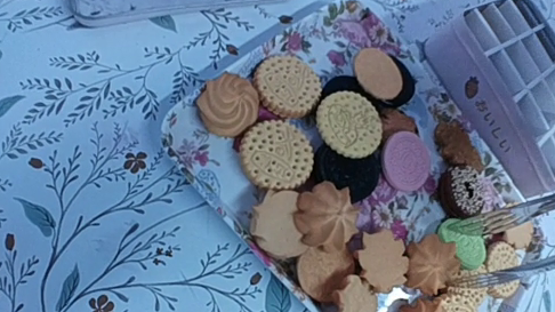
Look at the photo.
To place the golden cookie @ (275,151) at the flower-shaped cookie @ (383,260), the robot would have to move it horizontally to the right in the image.
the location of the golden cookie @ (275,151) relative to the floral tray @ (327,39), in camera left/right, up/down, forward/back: 4cm left, 10cm down and 5cm back
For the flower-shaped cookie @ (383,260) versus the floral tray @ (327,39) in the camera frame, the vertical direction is down.
